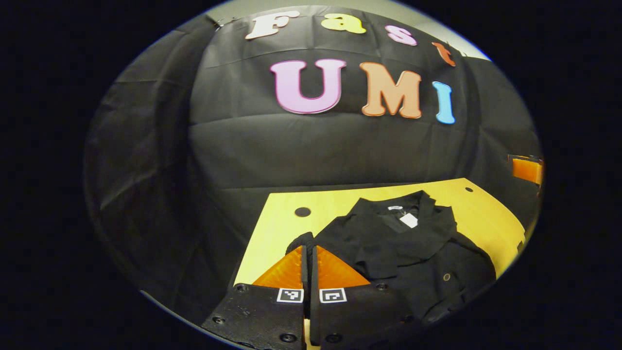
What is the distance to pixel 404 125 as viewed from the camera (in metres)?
0.555

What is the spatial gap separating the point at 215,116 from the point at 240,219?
59.7 centimetres

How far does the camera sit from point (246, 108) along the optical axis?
1.747ft

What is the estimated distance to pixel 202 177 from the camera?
2.034 feet

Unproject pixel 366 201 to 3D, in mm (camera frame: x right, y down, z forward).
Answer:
(171, 88, 446)

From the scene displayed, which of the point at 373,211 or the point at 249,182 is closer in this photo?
the point at 373,211

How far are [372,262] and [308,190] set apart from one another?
1.493 ft

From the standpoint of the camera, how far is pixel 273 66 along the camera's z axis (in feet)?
1.545

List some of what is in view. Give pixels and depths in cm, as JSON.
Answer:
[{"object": "small white tag", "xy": [409, 220], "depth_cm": 36.2}, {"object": "garment", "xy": [413, 252], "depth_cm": 23.0}, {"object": "yellow wooden table", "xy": [282, 228], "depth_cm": 37.5}]

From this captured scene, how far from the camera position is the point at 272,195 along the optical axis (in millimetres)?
537

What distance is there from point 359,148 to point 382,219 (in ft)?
1.137

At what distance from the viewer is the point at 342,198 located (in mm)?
525

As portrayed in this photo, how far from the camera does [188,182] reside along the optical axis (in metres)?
0.516

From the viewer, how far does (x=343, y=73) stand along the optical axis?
472 millimetres

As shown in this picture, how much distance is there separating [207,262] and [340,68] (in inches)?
43.69

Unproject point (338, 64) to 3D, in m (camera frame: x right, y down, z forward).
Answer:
(0.113, -0.513, 0.455)

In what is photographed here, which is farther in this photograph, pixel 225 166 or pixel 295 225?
pixel 225 166

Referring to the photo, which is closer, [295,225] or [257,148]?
[295,225]
